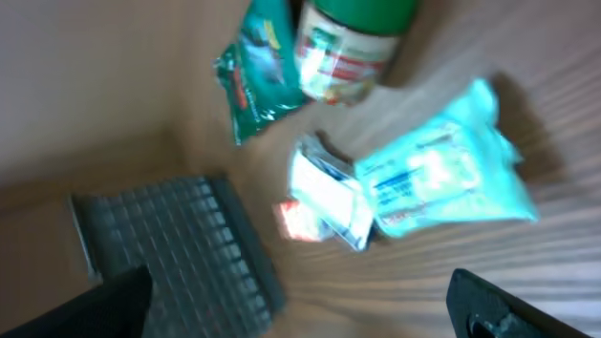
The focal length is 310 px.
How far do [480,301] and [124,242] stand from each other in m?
0.574

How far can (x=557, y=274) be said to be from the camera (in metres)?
0.188

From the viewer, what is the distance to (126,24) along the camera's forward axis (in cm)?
60.0

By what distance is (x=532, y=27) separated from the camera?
0.161 m

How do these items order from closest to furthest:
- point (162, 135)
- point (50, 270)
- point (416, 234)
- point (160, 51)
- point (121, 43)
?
1. point (416, 234)
2. point (121, 43)
3. point (160, 51)
4. point (50, 270)
5. point (162, 135)

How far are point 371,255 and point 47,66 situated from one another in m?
0.695

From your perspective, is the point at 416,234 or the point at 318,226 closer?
the point at 416,234

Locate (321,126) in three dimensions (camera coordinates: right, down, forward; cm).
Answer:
(2.3, -4.6, 33.4)

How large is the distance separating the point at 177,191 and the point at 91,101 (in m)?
0.357

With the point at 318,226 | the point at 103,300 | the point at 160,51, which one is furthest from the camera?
the point at 160,51

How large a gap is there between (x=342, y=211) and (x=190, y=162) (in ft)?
2.165

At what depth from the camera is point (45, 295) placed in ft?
2.595

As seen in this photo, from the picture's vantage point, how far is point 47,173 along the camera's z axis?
87.8cm

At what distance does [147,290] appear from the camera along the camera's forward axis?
0.307 ft

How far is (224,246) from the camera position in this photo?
59.0cm

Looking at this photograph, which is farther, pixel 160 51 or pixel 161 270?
pixel 160 51

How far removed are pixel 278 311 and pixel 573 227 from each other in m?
0.518

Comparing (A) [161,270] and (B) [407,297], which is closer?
(B) [407,297]

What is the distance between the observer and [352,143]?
0.303 metres

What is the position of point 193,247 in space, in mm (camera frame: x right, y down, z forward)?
(-197, 145, 568)

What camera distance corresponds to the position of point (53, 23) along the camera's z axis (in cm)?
53.0

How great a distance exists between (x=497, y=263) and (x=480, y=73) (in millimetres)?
132

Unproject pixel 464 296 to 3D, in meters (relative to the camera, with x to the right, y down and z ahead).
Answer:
(0.045, 0.035, 0.085)
